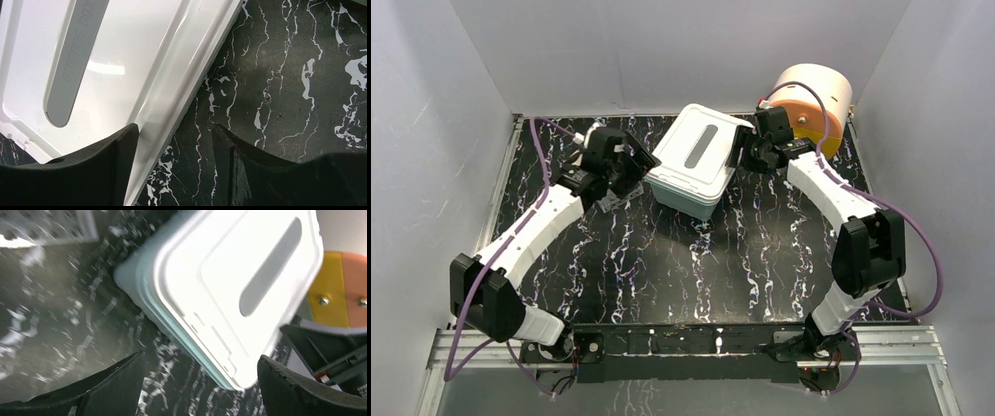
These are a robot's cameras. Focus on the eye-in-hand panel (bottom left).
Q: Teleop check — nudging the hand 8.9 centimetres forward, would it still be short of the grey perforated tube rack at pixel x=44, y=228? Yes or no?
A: yes
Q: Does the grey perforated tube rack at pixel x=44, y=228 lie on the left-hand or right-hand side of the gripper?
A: left
